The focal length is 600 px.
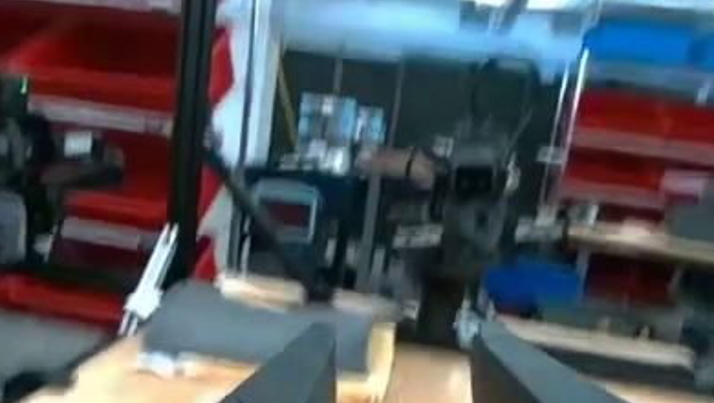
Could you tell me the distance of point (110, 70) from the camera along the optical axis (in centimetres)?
175.7

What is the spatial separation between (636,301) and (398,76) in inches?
89.40

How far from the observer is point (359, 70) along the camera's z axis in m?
4.543

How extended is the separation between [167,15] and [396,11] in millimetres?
3083

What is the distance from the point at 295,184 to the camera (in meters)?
2.859

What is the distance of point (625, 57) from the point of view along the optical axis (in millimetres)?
3768

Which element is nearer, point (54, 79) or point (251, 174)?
point (54, 79)

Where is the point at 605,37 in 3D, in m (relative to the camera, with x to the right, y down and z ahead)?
(1.548, -1.018, 3.784)

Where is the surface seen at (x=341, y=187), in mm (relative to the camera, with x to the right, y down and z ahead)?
(-79, -62, 2906)

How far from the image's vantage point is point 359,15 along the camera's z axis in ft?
14.874

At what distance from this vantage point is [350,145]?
9.791 ft

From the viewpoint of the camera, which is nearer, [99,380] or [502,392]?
[502,392]

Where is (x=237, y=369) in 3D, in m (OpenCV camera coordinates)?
(-0.128, 0.179, 0.613)

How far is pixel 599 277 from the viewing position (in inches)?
142.48

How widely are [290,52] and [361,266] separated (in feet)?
7.494

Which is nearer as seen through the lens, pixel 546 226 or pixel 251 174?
pixel 546 226

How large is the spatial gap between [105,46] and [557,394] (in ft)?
6.276

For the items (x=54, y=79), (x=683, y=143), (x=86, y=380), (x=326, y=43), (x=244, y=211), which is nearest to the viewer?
(x=86, y=380)

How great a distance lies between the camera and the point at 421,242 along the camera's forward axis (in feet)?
1.996

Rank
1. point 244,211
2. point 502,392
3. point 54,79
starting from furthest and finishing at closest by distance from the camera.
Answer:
point 54,79 > point 244,211 > point 502,392

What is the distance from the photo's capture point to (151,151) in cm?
174.2

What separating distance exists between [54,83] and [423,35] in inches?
126.91

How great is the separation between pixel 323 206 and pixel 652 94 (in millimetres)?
2481
